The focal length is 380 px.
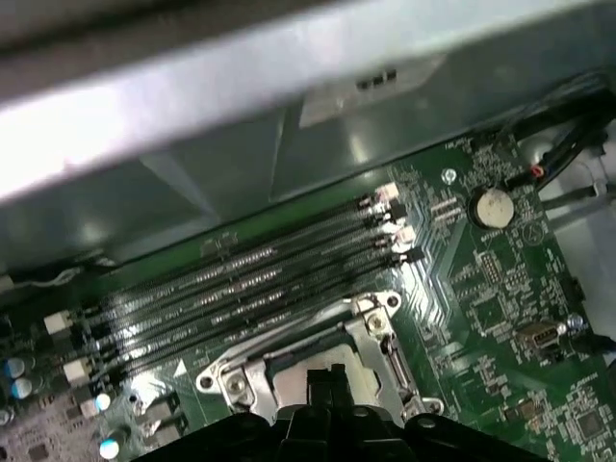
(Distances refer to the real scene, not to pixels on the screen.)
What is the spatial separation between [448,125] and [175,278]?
0.134m

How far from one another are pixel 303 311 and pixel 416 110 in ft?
0.343

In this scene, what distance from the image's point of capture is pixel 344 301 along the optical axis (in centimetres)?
18.0

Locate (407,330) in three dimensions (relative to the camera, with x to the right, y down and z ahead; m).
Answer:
(0.049, 0.047, 0.185)

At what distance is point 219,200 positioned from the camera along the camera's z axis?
0.129 metres

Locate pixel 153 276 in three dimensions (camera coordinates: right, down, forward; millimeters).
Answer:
(-68, 19, 171)

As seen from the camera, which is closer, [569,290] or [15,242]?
[15,242]

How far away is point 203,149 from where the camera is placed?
0.245 ft

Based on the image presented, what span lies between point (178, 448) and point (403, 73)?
0.097m

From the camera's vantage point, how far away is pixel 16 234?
0.088 meters

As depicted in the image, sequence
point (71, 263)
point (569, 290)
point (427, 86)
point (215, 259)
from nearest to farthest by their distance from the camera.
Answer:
point (427, 86) < point (71, 263) < point (215, 259) < point (569, 290)

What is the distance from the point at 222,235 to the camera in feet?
0.577

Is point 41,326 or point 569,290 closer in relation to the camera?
point 41,326

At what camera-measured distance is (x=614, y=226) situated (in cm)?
22.0

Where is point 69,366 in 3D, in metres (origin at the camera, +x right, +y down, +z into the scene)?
(-0.093, 0.052, 0.149)

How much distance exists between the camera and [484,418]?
0.616 feet

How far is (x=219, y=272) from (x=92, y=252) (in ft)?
0.173

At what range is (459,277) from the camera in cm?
19.1

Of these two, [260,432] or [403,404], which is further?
[403,404]

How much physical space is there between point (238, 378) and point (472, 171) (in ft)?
0.502

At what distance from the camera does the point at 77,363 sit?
0.149 meters

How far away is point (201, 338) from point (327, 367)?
0.192 feet

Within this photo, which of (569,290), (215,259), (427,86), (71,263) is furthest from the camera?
(569,290)
